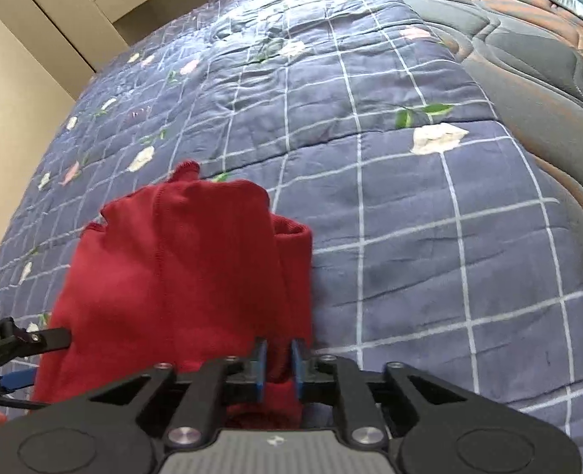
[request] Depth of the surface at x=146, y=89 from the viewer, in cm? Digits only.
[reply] 55.1
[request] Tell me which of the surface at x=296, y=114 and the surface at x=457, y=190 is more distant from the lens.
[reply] surface at x=296, y=114
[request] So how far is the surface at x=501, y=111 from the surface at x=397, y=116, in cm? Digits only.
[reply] 14.1
